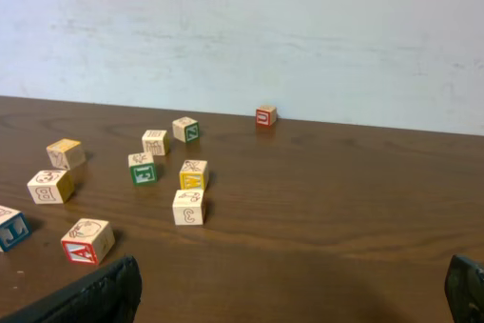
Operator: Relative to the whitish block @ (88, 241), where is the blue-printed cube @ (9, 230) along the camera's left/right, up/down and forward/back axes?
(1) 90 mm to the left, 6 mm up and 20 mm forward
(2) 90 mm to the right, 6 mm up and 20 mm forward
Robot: 1
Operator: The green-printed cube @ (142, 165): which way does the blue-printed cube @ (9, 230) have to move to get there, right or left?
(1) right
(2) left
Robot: 1
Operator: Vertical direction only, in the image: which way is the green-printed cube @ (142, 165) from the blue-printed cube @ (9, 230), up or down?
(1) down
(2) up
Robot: 2
